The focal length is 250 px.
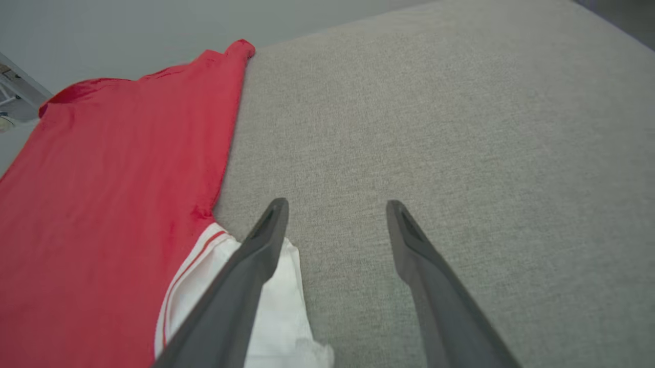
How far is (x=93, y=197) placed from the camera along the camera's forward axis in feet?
0.749

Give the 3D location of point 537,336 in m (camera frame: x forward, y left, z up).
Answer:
(0.118, -0.103, -0.075)

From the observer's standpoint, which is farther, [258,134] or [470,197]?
[258,134]

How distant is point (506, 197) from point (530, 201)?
0.013 m

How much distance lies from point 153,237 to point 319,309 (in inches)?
5.41

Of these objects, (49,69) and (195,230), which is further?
(49,69)

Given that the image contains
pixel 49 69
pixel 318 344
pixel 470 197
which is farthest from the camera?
pixel 49 69

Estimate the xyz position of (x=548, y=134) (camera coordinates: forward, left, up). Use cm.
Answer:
(17.5, -15.9, 3.5)

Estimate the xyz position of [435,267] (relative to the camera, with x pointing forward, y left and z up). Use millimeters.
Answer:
(75, -33, -25)

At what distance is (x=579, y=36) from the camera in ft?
0.754

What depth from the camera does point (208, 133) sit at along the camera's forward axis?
0.239 metres

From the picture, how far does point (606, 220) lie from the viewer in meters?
0.138

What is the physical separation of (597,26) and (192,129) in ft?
1.393

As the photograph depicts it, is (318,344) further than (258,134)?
No

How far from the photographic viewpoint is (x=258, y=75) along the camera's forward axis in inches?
11.45

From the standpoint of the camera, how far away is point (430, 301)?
0.068 metres

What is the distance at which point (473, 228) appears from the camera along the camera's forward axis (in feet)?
0.495

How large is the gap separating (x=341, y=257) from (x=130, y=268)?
0.153 metres

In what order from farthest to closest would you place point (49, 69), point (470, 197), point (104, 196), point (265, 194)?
1. point (49, 69)
2. point (104, 196)
3. point (265, 194)
4. point (470, 197)

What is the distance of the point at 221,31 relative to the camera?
53.1cm

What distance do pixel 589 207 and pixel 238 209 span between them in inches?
8.97

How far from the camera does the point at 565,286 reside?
0.126 metres

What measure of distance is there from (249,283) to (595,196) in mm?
203
